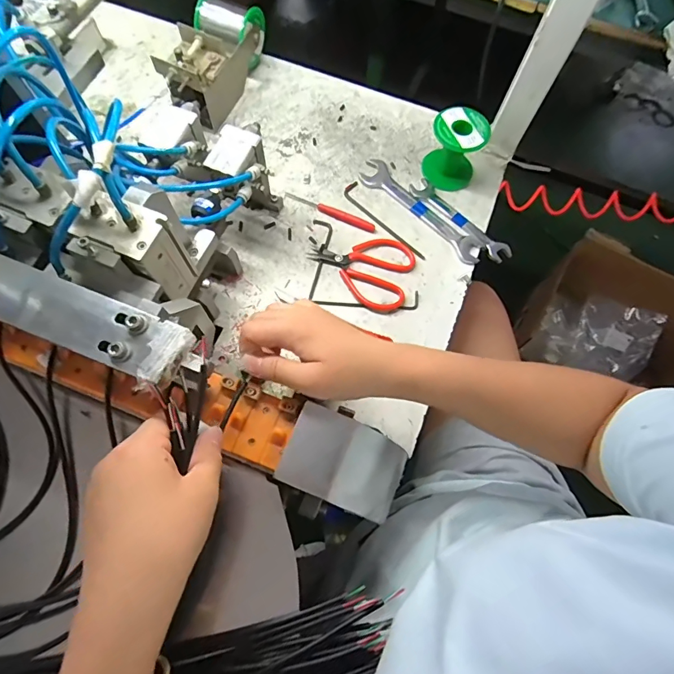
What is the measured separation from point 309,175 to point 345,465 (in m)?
0.408

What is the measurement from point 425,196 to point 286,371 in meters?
0.364

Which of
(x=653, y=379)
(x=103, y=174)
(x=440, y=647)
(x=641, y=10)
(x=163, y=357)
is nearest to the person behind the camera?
(x=440, y=647)

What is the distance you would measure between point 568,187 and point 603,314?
1.391 feet

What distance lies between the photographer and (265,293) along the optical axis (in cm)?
51.1

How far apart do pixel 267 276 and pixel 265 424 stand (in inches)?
9.41

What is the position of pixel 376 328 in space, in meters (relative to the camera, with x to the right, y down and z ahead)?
(0.047, -0.010, 0.497)

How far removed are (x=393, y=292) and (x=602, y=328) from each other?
0.776m

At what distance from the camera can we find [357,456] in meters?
0.315

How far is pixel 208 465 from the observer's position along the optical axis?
0.880ft

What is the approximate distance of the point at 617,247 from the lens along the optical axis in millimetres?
955

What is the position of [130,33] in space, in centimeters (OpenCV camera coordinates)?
(-31.8, -46.9, 65.4)

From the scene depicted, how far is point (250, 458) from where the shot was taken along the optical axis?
0.321m

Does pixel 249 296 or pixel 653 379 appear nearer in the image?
pixel 249 296

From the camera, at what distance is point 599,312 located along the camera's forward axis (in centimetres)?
104.1

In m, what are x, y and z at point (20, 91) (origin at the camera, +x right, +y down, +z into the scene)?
(-0.257, -0.199, 0.343)

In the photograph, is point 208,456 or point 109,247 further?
point 109,247

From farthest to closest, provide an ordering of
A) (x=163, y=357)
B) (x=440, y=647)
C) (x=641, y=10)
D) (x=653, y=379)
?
1. (x=653, y=379)
2. (x=641, y=10)
3. (x=163, y=357)
4. (x=440, y=647)

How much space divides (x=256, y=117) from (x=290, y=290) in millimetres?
277

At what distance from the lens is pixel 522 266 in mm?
1410

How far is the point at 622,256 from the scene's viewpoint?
3.152 feet

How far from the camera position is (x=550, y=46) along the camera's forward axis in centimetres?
45.5

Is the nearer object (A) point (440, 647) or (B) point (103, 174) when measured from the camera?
(A) point (440, 647)
